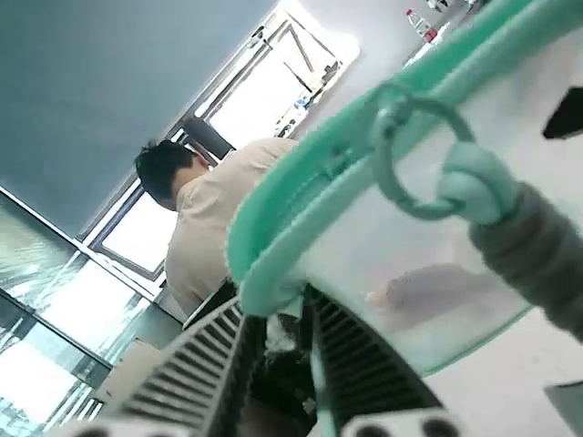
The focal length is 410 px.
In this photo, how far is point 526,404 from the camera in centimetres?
31.3

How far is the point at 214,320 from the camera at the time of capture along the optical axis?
0.106 metres

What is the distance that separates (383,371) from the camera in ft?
0.285

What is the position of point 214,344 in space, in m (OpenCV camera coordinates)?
(-0.016, 0.031, 0.098)

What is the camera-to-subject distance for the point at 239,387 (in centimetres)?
9.2

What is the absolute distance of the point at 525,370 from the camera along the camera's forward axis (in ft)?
1.086

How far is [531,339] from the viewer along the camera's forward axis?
0.345 metres

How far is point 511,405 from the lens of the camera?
0.323 metres

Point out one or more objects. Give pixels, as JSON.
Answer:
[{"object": "ring", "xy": [409, 155]}]

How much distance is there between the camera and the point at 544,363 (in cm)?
32.2

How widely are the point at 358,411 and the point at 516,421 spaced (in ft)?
1.011

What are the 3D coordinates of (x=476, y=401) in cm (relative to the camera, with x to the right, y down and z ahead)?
(16.4, 15.7, 34.9)
